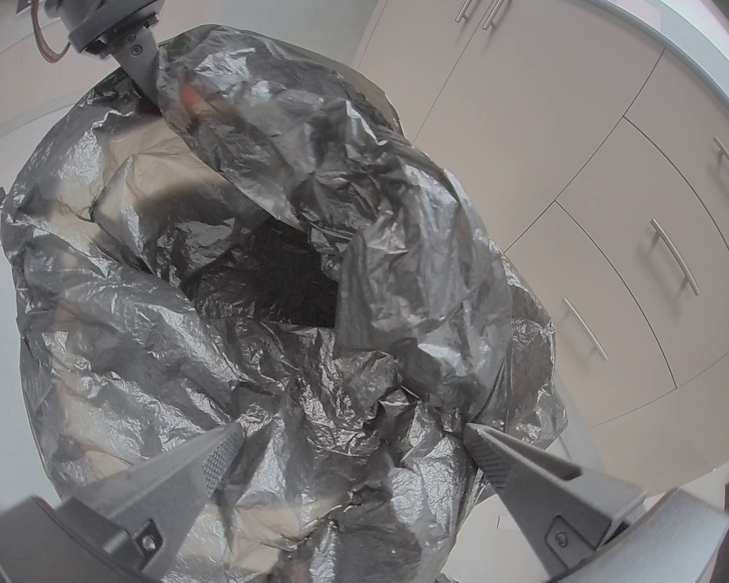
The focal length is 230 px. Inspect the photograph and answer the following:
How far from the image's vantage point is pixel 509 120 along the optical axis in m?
0.387

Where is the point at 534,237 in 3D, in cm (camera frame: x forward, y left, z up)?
(42.0, -35.2, 11.7)

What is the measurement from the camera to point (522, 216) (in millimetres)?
430

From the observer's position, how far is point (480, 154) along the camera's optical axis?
46.0 cm

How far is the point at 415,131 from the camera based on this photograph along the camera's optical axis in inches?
22.34

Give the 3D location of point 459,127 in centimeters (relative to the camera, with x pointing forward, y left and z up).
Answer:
(47.5, -22.9, 39.2)

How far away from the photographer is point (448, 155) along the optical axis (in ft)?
1.708

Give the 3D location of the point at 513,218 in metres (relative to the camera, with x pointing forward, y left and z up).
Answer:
(0.445, -0.320, 0.160)

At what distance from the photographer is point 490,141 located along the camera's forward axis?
1.421 feet

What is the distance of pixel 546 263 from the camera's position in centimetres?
41.2

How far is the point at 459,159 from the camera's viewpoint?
503 millimetres

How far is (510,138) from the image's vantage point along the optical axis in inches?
15.75
